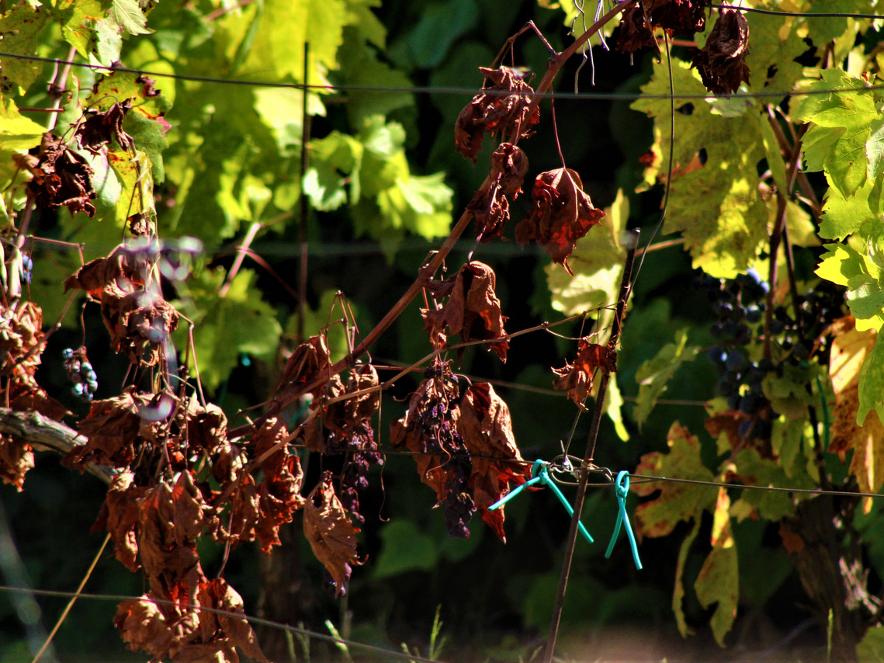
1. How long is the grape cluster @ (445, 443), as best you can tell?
~0.13 m
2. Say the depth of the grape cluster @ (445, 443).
~1.16 m
